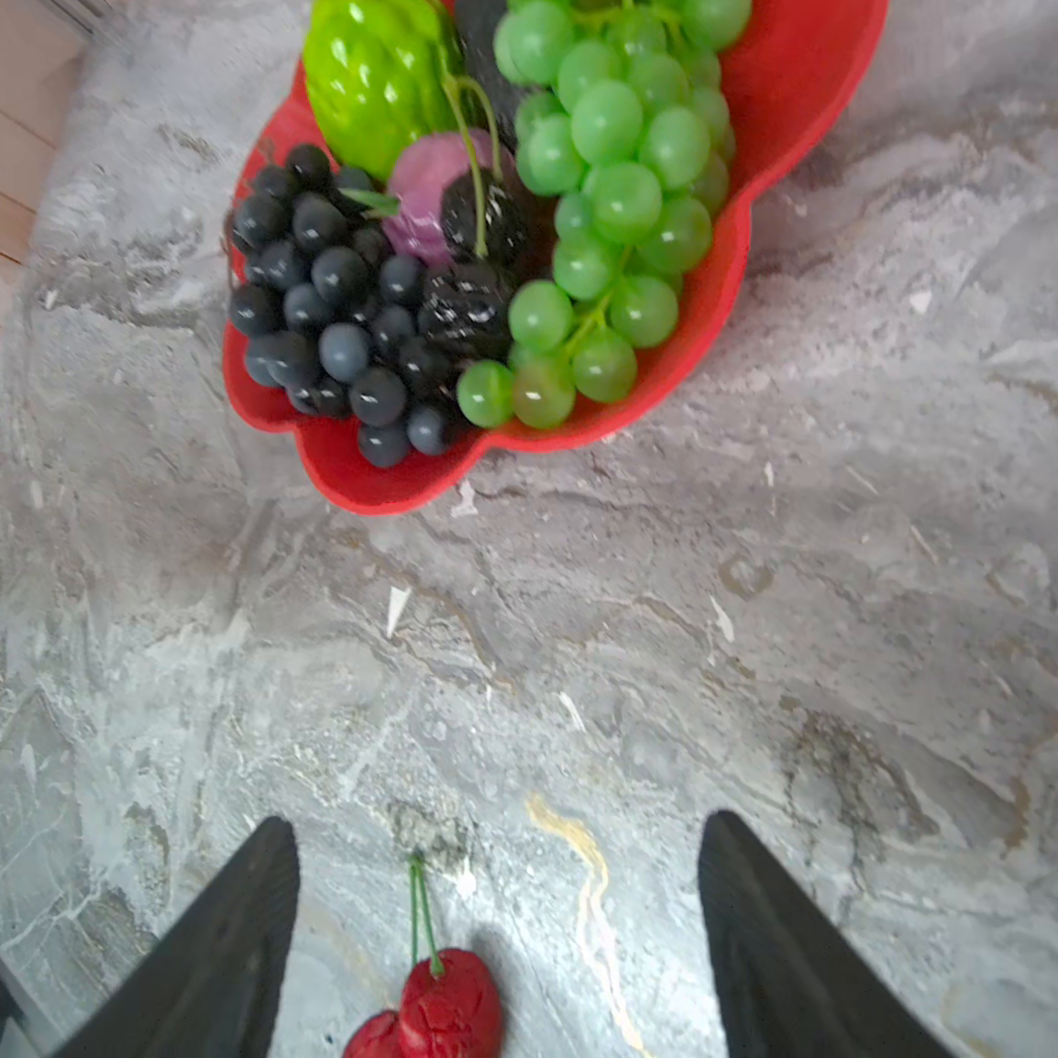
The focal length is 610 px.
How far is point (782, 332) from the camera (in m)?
0.19
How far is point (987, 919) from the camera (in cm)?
13.6
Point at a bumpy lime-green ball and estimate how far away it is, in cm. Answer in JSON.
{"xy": [379, 51], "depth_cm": 21.8}
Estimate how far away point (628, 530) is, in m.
0.20
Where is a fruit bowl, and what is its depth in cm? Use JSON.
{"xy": [800, 59], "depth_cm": 16.5}
